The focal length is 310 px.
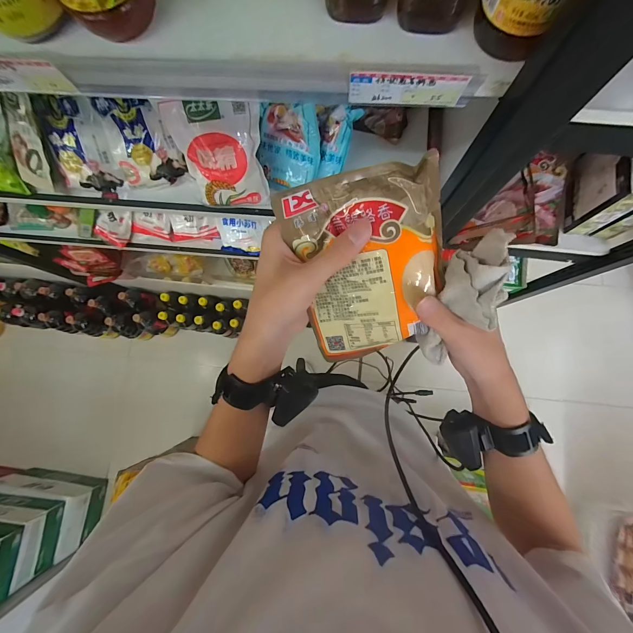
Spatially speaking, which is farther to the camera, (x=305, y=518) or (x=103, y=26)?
(x=103, y=26)

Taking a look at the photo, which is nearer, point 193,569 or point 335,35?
point 193,569

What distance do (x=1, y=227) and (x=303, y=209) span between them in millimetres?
1036

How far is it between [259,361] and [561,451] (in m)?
1.699

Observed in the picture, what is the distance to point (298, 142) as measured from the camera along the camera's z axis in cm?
52.7

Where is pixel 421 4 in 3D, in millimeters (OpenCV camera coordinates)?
(93, -276, 275)

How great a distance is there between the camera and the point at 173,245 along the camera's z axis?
2.757 feet

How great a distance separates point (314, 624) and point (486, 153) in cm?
42.3

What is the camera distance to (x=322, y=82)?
0.302m

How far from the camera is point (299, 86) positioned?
1.016 feet

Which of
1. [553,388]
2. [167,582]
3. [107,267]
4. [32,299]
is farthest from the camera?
[553,388]

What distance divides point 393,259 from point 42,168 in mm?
661

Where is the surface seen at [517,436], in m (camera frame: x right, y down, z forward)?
(0.206, 0.123, 0.319)

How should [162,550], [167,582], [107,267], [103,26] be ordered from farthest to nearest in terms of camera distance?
[107,267]
[103,26]
[162,550]
[167,582]

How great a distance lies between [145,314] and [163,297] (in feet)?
0.365

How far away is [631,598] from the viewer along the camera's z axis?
1.198 metres

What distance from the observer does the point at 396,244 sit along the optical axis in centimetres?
24.4

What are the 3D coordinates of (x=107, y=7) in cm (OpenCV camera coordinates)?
(-18.9, -28.0, 28.1)

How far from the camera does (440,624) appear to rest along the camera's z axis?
198mm

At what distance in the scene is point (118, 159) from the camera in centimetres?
55.6

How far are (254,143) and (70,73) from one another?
0.788 feet

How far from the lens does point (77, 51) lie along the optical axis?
0.295 m

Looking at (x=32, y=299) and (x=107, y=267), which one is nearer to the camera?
(x=107, y=267)
